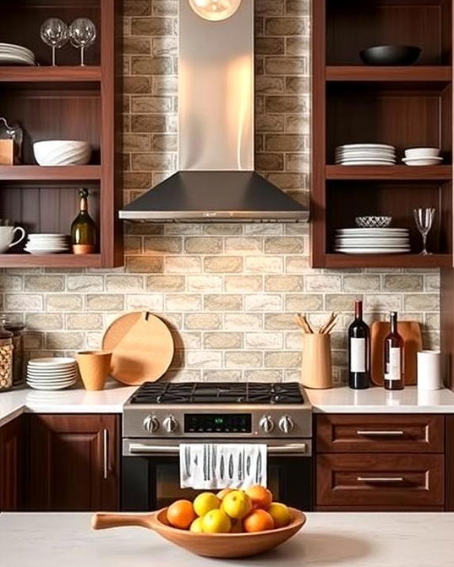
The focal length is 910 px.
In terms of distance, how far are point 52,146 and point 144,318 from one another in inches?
35.7

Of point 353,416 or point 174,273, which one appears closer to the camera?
point 353,416

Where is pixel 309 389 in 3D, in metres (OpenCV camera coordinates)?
(0.37, 0.47, 4.09)

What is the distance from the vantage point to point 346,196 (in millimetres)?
4273

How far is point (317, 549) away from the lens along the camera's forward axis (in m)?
1.88

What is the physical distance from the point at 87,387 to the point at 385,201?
1622mm

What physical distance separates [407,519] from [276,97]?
8.34ft

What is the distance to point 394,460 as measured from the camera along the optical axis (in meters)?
3.66

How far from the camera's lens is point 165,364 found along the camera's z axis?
4268 millimetres

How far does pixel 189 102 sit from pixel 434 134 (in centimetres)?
116

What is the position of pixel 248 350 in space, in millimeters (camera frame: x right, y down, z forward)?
(100, 315, 4302)

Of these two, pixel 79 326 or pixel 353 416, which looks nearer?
pixel 353 416

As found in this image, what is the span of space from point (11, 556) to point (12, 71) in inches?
104

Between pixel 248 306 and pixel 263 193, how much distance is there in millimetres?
652

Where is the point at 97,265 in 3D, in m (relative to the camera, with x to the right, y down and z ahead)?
(-0.57, -0.08, 4.01)

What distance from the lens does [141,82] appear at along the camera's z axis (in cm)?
428

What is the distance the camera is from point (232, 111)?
4.02m

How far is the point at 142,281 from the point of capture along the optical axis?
170 inches

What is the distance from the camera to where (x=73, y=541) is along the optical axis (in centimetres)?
195

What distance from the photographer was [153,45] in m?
4.27
